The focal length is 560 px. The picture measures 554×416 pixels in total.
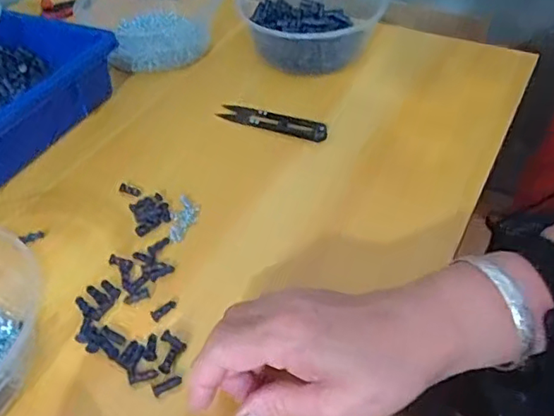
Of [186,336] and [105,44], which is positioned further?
[105,44]

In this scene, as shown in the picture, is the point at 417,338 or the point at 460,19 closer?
the point at 417,338

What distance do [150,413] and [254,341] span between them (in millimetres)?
89

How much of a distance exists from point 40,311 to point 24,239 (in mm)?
70

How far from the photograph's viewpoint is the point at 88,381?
319mm

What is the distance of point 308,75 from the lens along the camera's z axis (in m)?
0.53

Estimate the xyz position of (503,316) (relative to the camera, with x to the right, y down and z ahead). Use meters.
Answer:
(0.105, 0.051, 0.264)

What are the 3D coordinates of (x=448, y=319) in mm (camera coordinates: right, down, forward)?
(78, 51, 258)

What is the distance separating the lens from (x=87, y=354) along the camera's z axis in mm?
329

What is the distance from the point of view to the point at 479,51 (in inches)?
21.68

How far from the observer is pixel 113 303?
354 mm

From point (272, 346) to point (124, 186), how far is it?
0.22 m

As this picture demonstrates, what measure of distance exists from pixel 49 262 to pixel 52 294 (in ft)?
0.10

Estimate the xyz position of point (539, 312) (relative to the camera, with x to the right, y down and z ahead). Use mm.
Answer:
(124, 49, 269)

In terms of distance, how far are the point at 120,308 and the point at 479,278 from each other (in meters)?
0.21

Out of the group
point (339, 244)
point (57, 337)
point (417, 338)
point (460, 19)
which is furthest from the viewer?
point (460, 19)

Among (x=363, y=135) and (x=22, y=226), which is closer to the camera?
(x=22, y=226)

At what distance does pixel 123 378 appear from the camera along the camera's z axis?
317 millimetres

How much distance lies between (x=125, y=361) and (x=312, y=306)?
129mm

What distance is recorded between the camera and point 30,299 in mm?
359

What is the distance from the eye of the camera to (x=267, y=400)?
270 millimetres

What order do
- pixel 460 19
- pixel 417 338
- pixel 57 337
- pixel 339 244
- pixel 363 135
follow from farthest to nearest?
pixel 460 19 > pixel 363 135 > pixel 339 244 > pixel 57 337 > pixel 417 338

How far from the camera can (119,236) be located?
393 mm
